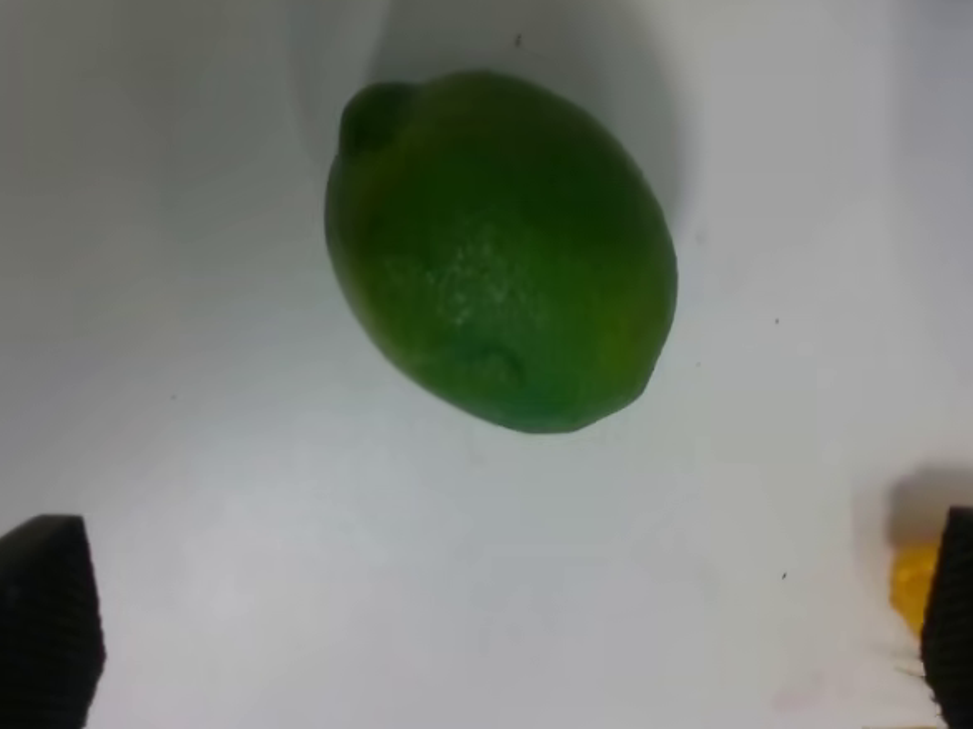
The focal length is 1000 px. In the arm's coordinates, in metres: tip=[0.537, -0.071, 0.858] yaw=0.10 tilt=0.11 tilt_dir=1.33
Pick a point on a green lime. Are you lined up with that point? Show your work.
Green lime: at (503, 254)
Going straight down, the gripper lands at: (506, 410)
Gap right in the picture ~ 0.000 m
Gap up in the picture ~ 0.030 m
Picture right, in the arm's axes = (cos(yaw), sin(yaw)) = (cos(0.10), sin(0.10)) = (0.995, 0.100)
Picture up, in the arm's axes = (-sin(yaw), cos(yaw)) = (-0.100, 0.995)
Move = gap right * picture right + gap up * picture up = 0.000 * (0.995, 0.100) + 0.030 * (-0.100, 0.995) = (-0.003, 0.030) m
Target = tip + move = (0.537, -0.071) + (-0.003, 0.030) = (0.534, -0.041) m
Distance to move = sqrt((-0.003)**2 + 0.030**2) = 0.030 m
Lined up (within 0.02 m)? 0.030 >= 0.02, so no
